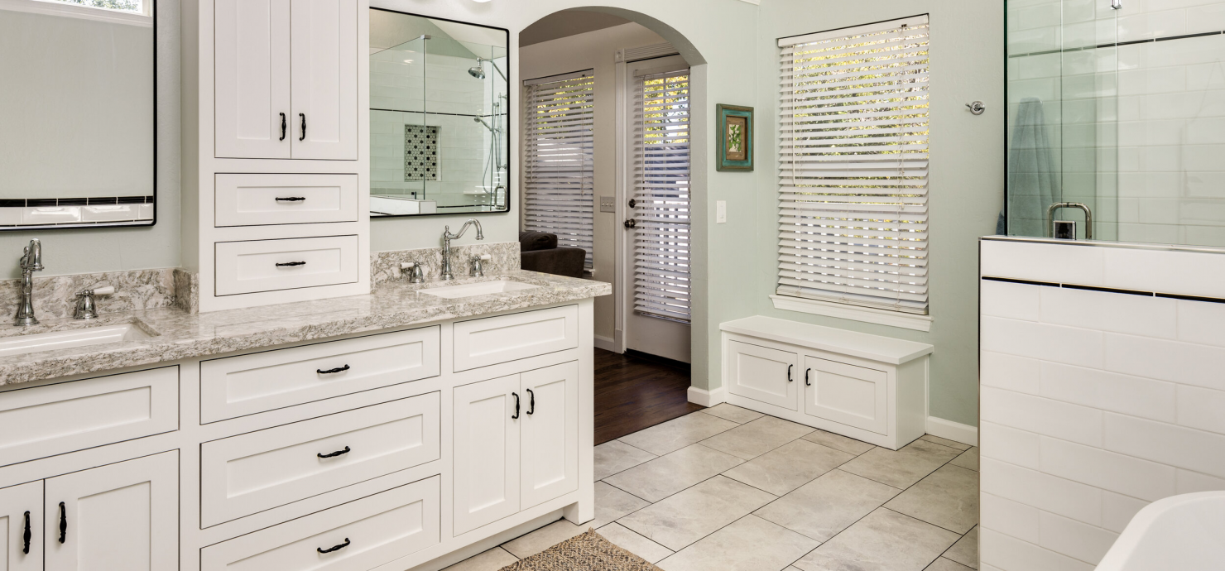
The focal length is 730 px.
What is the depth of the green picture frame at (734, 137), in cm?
420.3
